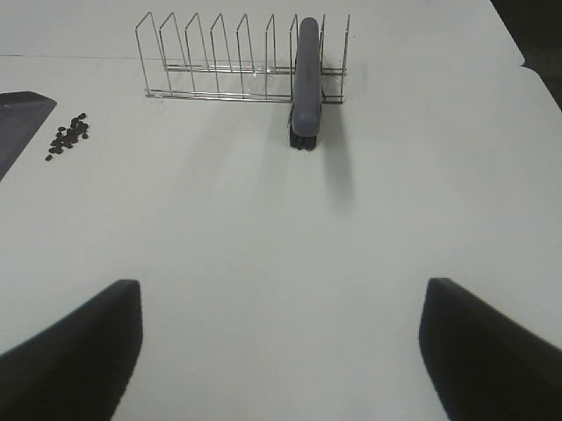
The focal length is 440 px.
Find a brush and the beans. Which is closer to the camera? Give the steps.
Brush: at (306, 79), depth ≈ 50.3 cm
Beans: at (69, 135), depth ≈ 59.7 cm
Depths: 50.3 < 59.7
Closer: brush
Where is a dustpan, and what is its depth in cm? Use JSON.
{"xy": [18, 122], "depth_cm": 62.2}
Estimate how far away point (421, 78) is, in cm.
69.1
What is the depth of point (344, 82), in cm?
69.1
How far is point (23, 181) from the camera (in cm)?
53.6
